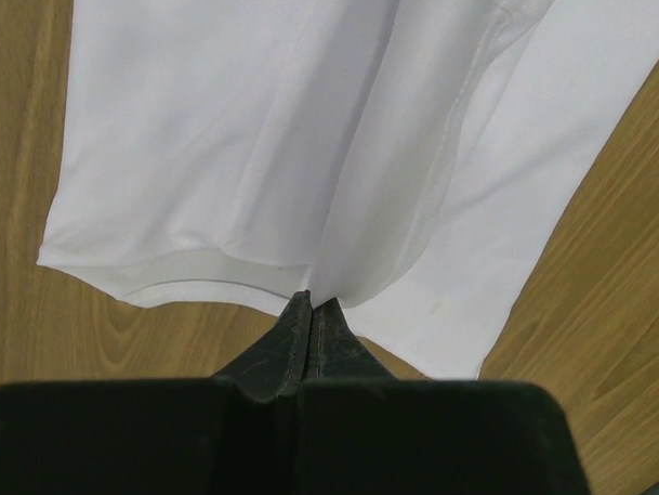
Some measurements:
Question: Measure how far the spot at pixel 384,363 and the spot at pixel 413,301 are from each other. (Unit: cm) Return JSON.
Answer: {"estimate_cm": 4.9}

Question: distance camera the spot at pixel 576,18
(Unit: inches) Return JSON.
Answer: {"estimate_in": 6.2}

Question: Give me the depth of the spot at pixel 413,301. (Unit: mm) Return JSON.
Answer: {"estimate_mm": 220}

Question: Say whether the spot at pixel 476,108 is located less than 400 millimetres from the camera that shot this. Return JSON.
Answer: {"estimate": true}

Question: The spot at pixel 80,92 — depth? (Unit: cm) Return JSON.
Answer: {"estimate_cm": 17.4}

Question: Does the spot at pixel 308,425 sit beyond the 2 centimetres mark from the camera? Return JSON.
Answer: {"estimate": true}

